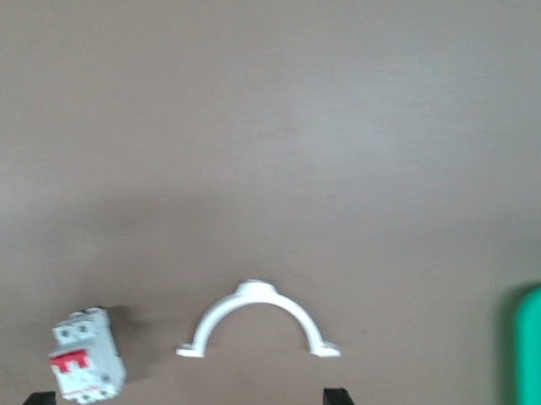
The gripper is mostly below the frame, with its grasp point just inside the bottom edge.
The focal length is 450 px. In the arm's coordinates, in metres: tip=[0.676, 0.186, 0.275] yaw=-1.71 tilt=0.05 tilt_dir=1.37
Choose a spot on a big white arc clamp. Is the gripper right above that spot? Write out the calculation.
Big white arc clamp: at (252, 291)
Going straight down, the gripper lands at: (221, 262)
Gap right in the image ≈ 0.031 m
Gap up in the image ≈ -0.027 m
Image right, in the arm's axes = (cos(yaw), sin(yaw)) = (cos(-1.71), sin(-1.71)) = (-0.139, -0.990)
Image up, in the arm's axes = (-sin(yaw), cos(yaw)) = (0.990, -0.139)
Move = gap right × image right + gap up × image up = 0.031 × (-0.139, -0.990) + (-0.027) × (0.990, -0.139) = (-0.031, -0.027) m
Target = tip + move = (0.676, 0.186) + (-0.031, -0.027) = (0.645, 0.159) m
Length of the move = √((-0.031)² + (-0.027)²) = 0.041 m
Lined up (within 0.02 m)? 0.041 ≥ 0.02, so no
